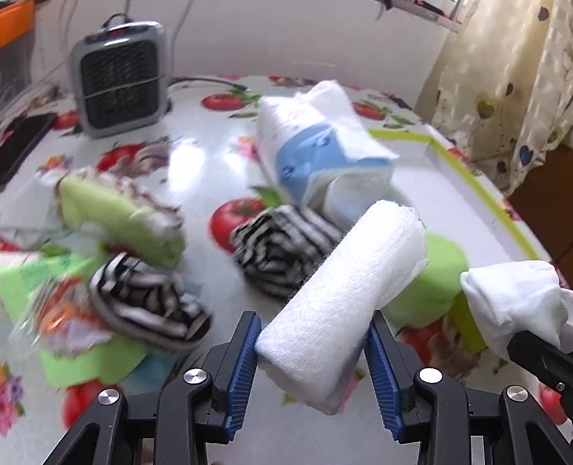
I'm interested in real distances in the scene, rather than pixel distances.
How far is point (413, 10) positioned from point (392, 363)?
2.461 feet

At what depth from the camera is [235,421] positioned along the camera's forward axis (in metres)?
0.071

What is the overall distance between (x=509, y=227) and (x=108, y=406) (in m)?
0.391

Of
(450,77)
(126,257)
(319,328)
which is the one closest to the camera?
(319,328)

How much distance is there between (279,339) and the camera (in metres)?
0.098

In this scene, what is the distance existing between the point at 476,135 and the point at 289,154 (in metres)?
0.685

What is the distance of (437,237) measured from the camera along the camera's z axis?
0.647ft

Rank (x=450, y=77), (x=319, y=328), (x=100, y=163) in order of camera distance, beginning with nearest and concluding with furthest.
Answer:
1. (x=319, y=328)
2. (x=100, y=163)
3. (x=450, y=77)

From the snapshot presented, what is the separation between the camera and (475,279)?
5.19 inches

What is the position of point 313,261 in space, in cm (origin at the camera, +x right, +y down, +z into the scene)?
(1.7, 1.8, 18.7)

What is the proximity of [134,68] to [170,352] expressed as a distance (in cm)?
29.9

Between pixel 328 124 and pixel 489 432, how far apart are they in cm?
23.8

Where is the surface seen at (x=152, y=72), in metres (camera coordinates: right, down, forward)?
(-0.157, -0.185, 0.287)

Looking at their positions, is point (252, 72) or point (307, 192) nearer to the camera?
point (307, 192)

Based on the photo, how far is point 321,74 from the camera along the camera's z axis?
24.45 inches

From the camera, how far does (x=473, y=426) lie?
56 millimetres

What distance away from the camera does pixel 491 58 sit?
0.505 m

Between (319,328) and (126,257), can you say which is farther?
(126,257)

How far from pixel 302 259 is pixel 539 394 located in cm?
26.3

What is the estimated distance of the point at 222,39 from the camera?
1.710 feet

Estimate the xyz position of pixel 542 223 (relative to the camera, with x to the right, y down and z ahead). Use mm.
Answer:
(891, -40, 766)

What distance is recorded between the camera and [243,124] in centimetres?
36.9
